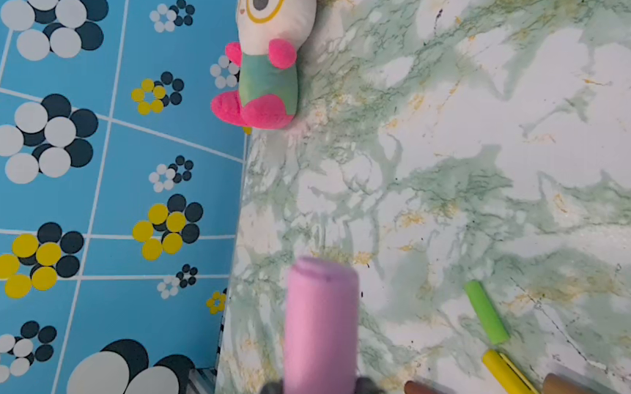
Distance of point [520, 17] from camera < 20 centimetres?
no
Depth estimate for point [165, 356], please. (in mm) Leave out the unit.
738
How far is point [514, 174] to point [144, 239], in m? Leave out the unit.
0.52
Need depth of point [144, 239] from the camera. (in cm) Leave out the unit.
69
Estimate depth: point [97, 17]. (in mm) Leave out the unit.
606
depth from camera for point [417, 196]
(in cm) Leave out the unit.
41
